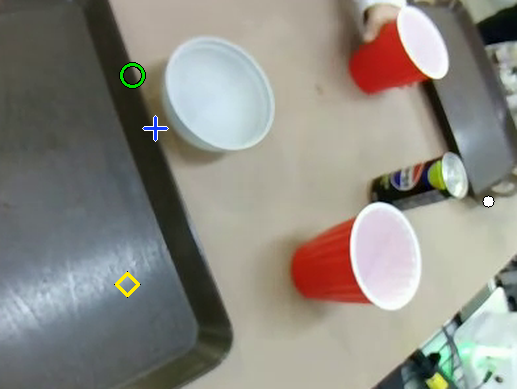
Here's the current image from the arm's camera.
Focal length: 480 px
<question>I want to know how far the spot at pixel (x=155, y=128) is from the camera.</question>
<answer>41.9 cm.</answer>
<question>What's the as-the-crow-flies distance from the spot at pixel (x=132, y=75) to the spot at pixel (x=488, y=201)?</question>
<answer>64.5 cm.</answer>
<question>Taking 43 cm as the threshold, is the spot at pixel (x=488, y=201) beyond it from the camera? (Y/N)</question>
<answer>Y.</answer>
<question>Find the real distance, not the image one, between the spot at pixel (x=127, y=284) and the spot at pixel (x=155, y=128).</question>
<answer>14.1 cm.</answer>
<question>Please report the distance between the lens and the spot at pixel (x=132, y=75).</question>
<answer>42.3 cm.</answer>
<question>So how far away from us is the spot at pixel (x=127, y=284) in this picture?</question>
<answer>40.6 cm.</answer>
